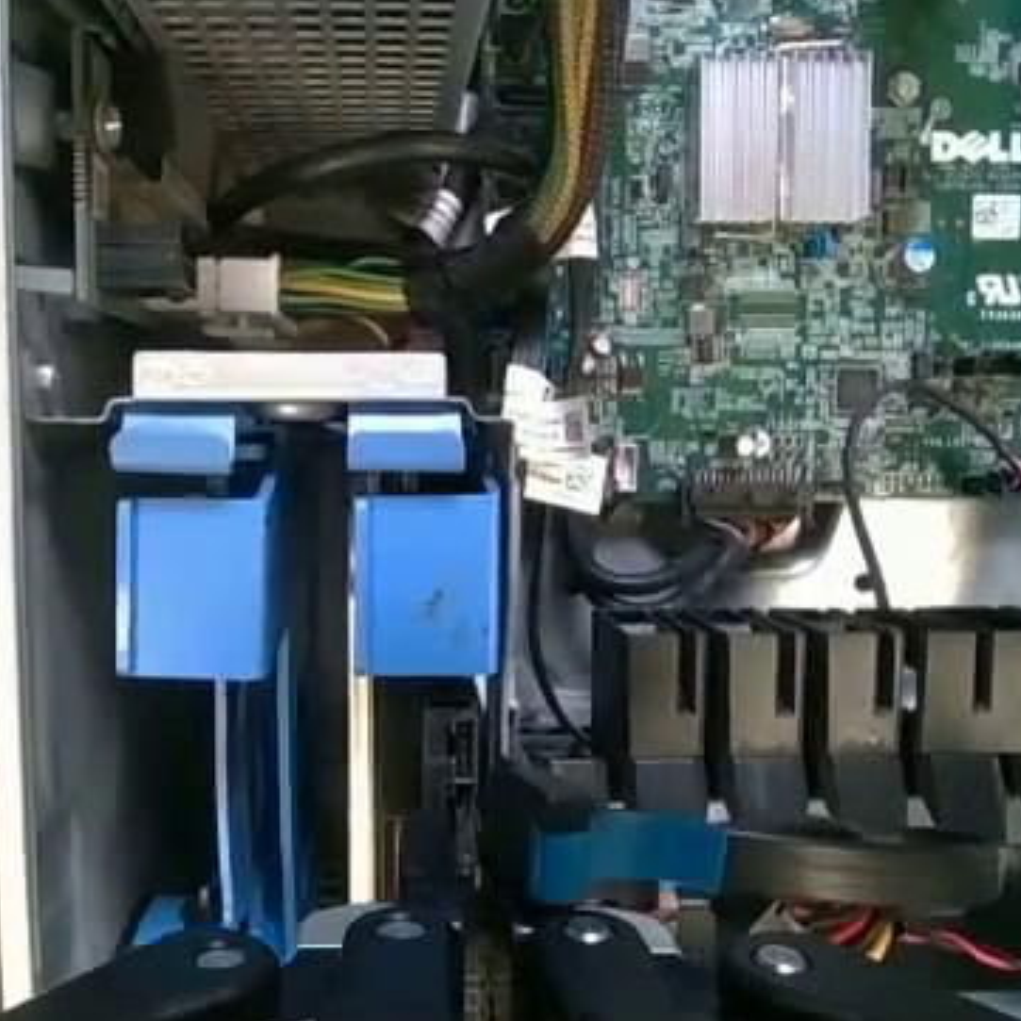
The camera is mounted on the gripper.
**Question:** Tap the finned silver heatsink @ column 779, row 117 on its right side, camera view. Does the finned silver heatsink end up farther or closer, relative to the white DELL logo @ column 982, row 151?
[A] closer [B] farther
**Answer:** [B]

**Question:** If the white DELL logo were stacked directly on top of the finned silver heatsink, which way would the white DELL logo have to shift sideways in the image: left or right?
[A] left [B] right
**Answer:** [A]

